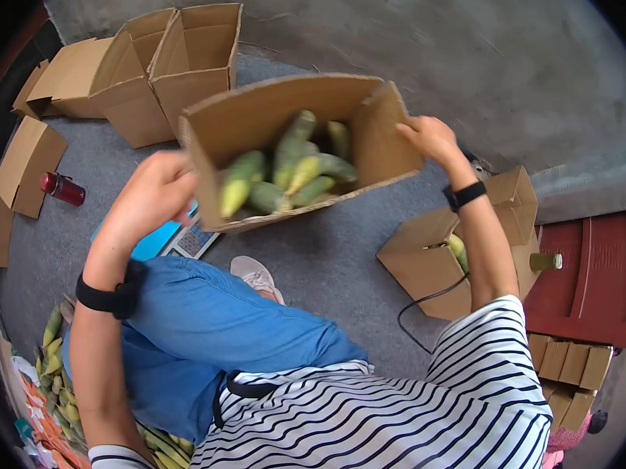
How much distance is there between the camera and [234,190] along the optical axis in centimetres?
44.7

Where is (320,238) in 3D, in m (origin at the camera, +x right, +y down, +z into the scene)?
(0.023, 0.012, 0.754)

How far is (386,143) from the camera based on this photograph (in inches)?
17.62

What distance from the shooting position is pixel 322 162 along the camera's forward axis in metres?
0.510

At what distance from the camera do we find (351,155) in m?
0.582

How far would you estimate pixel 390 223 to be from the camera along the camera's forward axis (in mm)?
831

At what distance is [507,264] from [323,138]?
46.3cm

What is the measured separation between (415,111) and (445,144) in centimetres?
73.6

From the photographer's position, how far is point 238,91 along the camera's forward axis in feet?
0.987

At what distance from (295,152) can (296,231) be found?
1.005ft

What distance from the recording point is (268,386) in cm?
30.2

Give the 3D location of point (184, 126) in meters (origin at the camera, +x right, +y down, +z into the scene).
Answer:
(-0.181, -0.153, 0.280)

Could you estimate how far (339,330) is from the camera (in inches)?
16.16

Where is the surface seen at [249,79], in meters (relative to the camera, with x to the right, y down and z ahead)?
(-0.245, -0.596, 0.759)

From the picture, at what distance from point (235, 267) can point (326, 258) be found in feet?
0.931

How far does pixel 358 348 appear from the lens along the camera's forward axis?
16.45 inches

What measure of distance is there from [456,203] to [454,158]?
68 mm

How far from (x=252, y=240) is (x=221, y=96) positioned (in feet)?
1.549
